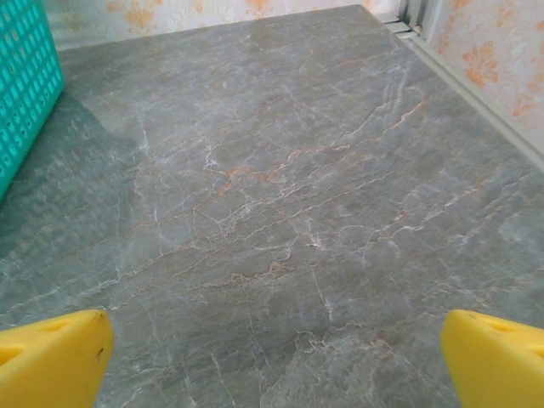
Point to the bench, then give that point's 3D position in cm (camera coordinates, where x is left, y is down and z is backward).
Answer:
(280, 212), at (-0.4, 0.8, -21.5)

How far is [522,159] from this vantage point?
9.24 inches

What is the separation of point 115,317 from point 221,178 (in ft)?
0.36

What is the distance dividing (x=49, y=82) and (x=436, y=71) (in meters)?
0.35

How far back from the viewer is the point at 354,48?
0.35m

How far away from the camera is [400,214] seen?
20.9 cm

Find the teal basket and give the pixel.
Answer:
(25, 93)

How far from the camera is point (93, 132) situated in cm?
28.0

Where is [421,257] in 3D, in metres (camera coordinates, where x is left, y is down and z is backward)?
(-0.083, 0.032, -0.189)

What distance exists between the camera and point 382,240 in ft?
0.65

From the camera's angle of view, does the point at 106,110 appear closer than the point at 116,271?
No

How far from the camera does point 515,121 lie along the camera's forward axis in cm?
29.7

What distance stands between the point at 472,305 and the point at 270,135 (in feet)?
0.58

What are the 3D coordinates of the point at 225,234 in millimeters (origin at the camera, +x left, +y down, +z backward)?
(31, 20, -206)

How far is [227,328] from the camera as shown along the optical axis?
6.66 inches

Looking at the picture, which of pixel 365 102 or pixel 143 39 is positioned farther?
pixel 143 39

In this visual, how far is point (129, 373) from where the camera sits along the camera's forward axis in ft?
0.52

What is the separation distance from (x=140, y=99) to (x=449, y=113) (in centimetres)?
27.2

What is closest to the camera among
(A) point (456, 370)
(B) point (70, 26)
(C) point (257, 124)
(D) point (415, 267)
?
(A) point (456, 370)
